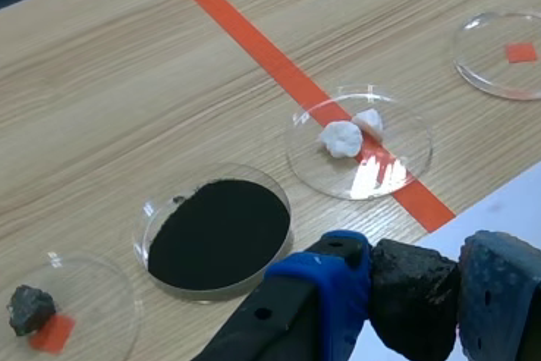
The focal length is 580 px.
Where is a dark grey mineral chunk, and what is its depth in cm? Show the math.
Position in the image: (414, 282)
Opposite edges: (408, 358), (417, 247)
Span in the image = sqrt((417 - 408)^2 + (358 - 247)^2) = 111 px
Physical span: about 2.8 cm
Depth = focal length * physical span / span in the image = 580 * 2.8 / 111 = 14.6 cm
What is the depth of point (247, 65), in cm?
41.6
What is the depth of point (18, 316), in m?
0.289
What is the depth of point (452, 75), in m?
0.402
